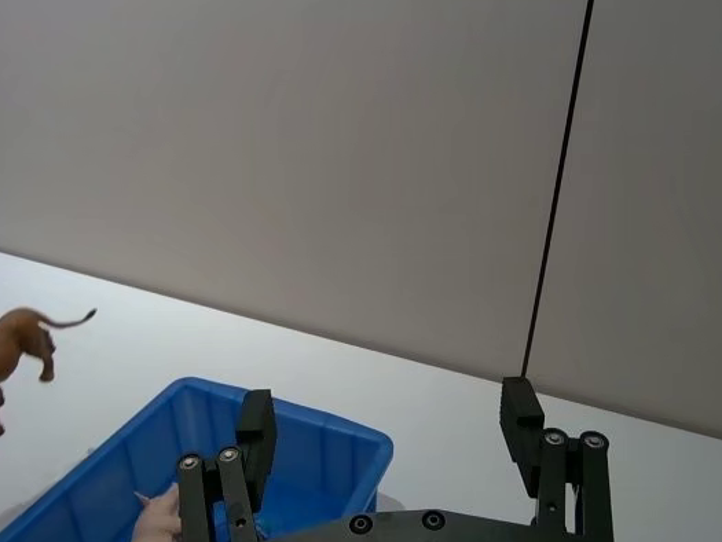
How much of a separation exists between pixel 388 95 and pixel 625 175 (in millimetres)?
205

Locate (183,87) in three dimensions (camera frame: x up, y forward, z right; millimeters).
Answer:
(186, 548, -180)

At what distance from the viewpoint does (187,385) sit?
1.354 feet

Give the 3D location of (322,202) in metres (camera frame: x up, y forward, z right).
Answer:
(0.068, 0.538, -0.038)

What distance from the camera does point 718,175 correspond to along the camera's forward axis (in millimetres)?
390

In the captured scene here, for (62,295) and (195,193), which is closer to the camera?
(195,193)

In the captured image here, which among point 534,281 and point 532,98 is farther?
point 534,281

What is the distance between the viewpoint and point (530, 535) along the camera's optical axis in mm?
110

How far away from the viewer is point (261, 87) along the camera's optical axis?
0.513 meters

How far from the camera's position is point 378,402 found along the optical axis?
50.4 centimetres

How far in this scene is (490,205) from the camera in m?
0.471

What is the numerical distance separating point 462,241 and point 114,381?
359 mm

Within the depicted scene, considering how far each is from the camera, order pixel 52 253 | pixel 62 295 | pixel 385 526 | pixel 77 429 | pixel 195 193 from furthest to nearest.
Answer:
pixel 52 253, pixel 62 295, pixel 195 193, pixel 77 429, pixel 385 526

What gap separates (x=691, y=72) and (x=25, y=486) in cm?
57.9

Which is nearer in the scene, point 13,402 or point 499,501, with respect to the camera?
point 499,501

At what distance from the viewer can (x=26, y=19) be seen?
589 millimetres

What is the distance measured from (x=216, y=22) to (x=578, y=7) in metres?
0.320

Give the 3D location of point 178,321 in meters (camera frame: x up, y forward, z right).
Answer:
(-0.057, 0.617, -0.207)

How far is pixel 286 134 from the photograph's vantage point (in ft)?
1.713

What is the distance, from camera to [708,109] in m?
0.376

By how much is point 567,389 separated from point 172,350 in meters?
0.399

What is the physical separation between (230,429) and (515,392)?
0.993 ft

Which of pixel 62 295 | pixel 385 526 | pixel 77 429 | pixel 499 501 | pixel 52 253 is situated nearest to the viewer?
pixel 385 526
